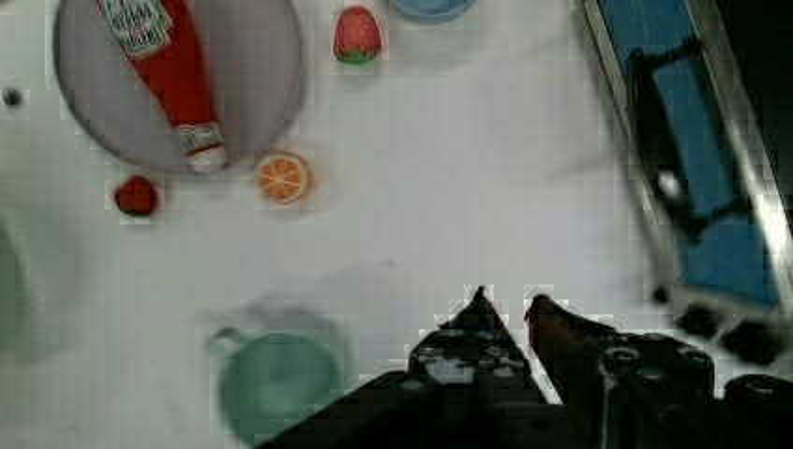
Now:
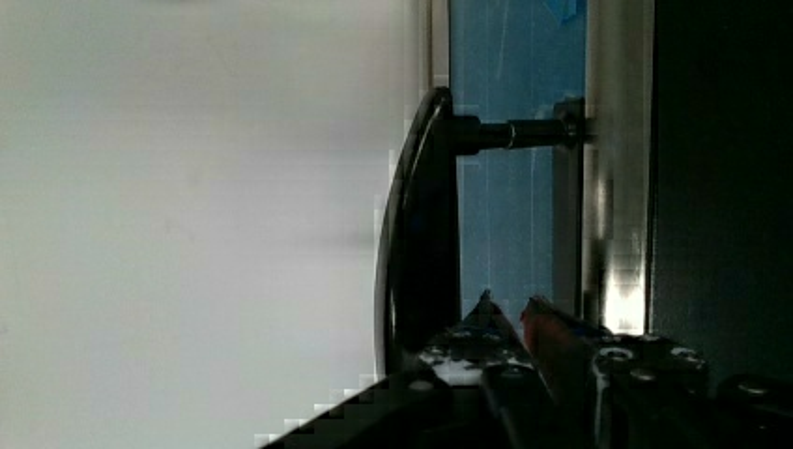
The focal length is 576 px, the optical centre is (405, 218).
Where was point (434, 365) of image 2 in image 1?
on the gripper
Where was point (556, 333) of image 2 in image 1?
on the gripper
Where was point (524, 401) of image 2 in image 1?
on the gripper
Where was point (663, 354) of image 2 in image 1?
on the gripper
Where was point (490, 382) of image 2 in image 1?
on the gripper
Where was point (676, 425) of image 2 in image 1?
on the gripper
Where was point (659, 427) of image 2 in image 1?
on the gripper
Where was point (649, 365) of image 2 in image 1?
on the gripper
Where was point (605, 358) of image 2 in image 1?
on the gripper
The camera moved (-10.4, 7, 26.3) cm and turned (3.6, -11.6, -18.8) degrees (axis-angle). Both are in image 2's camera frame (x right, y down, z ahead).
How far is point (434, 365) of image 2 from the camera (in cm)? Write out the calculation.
In image 1: it moves with the camera, so can't triangulate
Estimated depth: about 12.3 cm
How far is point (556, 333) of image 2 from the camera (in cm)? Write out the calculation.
In image 1: it moves with the camera, so can't triangulate
Estimated depth: about 15.0 cm
